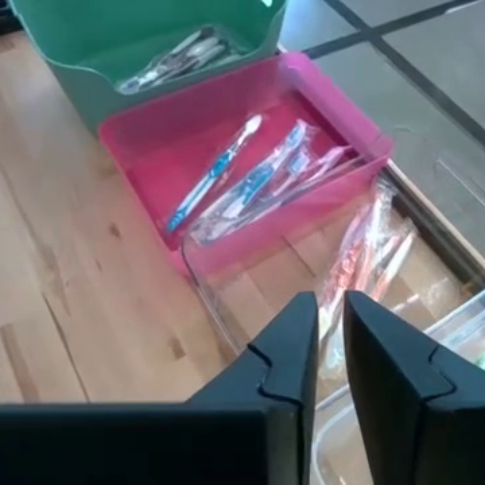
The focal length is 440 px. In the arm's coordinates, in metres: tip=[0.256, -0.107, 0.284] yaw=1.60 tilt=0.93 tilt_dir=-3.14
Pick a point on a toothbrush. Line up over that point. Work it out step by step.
Toothbrush: at (220, 167)
Where the gripper would land: (296, 455)
Offset right in the image: about -0.088 m
Offset up in the image: about 0.286 m
Image right, in the arm's axes = (cos(yaw), sin(yaw)) = (cos(1.60), sin(1.60)) = (-0.029, 1.000)
Image up, in the arm's axes = (-sin(yaw), cos(yaw)) = (-1.000, -0.029)
Move = offset right * image right + offset up * image up = -0.088 * (-0.029, 1.000) + 0.286 * (-1.000, -0.029) = (-0.283, -0.096) m
Target = tip + move = (0.256, -0.107) + (-0.283, -0.096) = (-0.027, -0.203) m
Distance to move = sqrt((-0.283)^2 + (-0.096)^2) = 0.299 m
Lined up to begin with (within 0.02 m)? 0.299 >= 0.02, so no
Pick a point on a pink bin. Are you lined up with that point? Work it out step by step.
Pink bin: at (166, 139)
Where the gripper would land: (296, 455)
Offset right in the image: about -0.153 m
Offset up in the image: about 0.323 m
Image right, in the arm's axes = (cos(yaw), sin(yaw)) = (cos(1.60), sin(1.60)) = (-0.029, 1.000)
Image up, in the arm's axes = (-sin(yaw), cos(yaw)) = (-1.000, -0.029)
Move = offset right * image right + offset up * image up = -0.153 * (-0.029, 1.000) + 0.323 * (-1.000, -0.029) = (-0.319, -0.162) m
Target = tip + move = (0.256, -0.107) + (-0.319, -0.162) = (-0.063, -0.269) m
Distance to move = sqrt((-0.319)^2 + (-0.162)^2) = 0.358 m
Lined up (within 0.02 m)? 0.358 >= 0.02, so no
